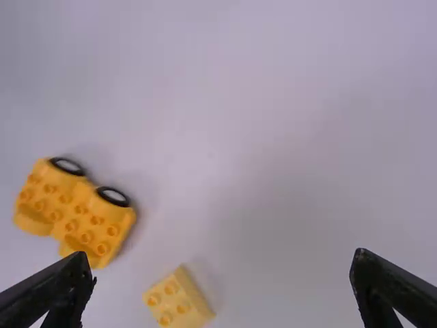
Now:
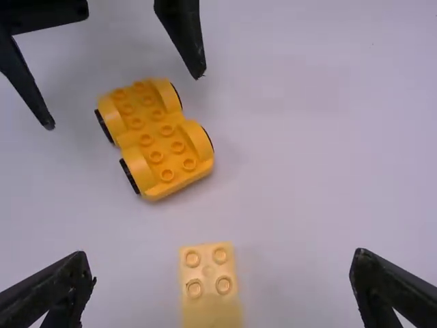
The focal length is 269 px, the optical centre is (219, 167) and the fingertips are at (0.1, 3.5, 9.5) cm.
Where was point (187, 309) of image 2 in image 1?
out of view
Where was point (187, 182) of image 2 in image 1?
[120, 241]
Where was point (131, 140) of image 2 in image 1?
[61, 234]
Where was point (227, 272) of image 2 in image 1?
[181, 298]
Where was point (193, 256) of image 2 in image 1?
[153, 298]
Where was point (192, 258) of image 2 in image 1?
[153, 300]
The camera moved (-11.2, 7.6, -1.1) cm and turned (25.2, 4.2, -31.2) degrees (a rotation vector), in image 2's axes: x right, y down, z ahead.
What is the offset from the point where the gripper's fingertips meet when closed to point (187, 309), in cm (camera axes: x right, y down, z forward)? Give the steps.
Match in image 1: out of view, so can't triangulate
Estimated depth ≈ 14.0 cm
Right of the camera = (x − centre x) × depth ÷ focal length = (187 − 219) × 14.0 ÷ 269 = -1.7 cm
Down from the camera = (y − centre y) × depth ÷ focal length = (309 − 167) × 14.0 ÷ 269 = 7.4 cm
From the fingertips = (right, down, depth) − fingertips = (-1.7, 7.4, 14.0) − (0.1, 3.5, 9.5) = (-1.8, 3.9, 4.5) cm
Would the fingertips close on that exact spot? no
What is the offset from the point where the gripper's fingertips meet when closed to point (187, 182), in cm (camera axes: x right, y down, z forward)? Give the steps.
Match in image 1: (120, 241)
Lens distortion: small
Corrected for the turn = (120, 241) rotated by (-25.2, -4.2, 31.2) degrees = (8, 302)
Disparity in x = 8 − 187 = -179 px
Pixels from centre = 8 − 219 = -211 px
Depth = (focal length × move right − pixels from centre × move ahead) ÷ disparity = (269 × (-11.2) − (-211) × (-1.1)) ÷ (-179) = (-3012.8 − 232.1) ÷ (-179) = -3244.9 ÷ (-179) = 18.1 cm
Right of the camera = (x − centre x) × depth ÷ focal length = (187 − 219) × 18.1 ÷ 269 = -2.2 cm
Down from the camera = (y − centre y) × depth ÷ focal length = (182 − 167) × 18.1 ÷ 269 = 1.0 cm
From the fingertips = (right, down, depth) − fingertips = (-2.2, 1.0, 18.1) − (0.1, 3.5, 9.5) = (-2.3, -2.5, 8.6) cm
Would the fingertips close on that exact spot? no
